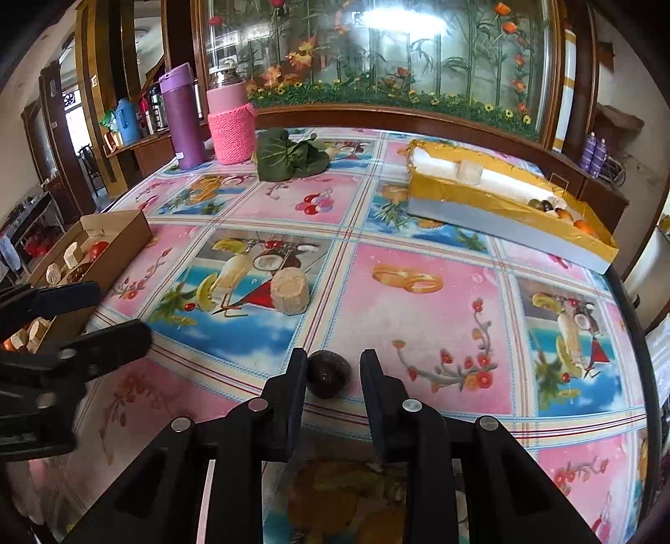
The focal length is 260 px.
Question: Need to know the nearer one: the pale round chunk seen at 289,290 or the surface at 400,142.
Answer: the pale round chunk seen at 289,290

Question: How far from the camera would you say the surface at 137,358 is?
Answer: ~9.3 centimetres

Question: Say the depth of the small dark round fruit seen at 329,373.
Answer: ~12.6 centimetres

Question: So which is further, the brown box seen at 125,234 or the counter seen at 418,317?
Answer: the brown box

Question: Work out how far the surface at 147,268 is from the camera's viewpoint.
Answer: ~21.2 centimetres

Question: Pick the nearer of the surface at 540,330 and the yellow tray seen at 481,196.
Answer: the surface at 540,330

